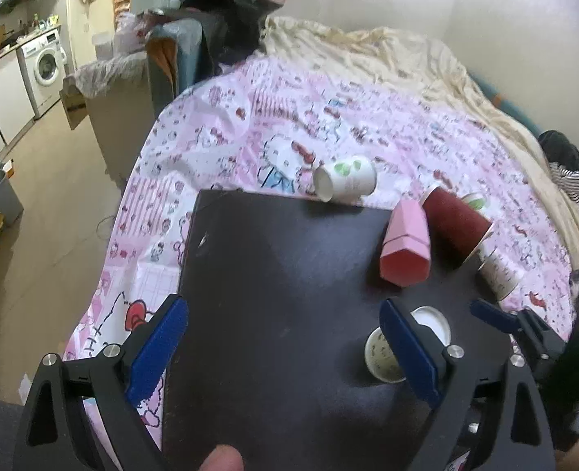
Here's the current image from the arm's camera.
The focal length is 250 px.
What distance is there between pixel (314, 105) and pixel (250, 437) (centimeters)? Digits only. 63.7
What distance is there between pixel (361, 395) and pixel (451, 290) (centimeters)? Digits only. 21.4
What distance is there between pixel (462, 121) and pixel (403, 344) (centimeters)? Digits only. 111.2
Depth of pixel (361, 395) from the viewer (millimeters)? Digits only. 216
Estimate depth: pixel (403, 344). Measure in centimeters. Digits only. 8.6
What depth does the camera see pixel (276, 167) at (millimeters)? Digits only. 389
